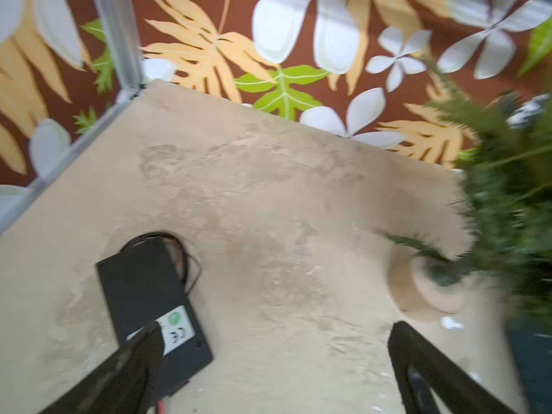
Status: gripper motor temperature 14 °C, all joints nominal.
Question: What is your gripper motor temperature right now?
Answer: 14 °C.

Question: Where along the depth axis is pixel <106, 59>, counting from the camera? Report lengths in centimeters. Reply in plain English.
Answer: Looking through the camera, pixel <106, 59> is about 41.9 cm away.

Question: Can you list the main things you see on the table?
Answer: A black box with a cable, and a green plant-like item on a round base.

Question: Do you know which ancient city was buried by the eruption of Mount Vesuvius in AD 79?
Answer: The Roman city of Pompeii was buried by that eruption, along with nearby towns such as Herculaneum.

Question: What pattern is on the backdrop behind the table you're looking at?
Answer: It has white flowers with orange and green leaves on a reddish-brown background.

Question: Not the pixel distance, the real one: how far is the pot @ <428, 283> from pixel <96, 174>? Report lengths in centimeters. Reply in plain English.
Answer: Straight-line distance, the pot @ <428, 283> to pixel <96, 174>: 46.1 cm.

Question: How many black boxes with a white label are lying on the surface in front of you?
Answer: One.

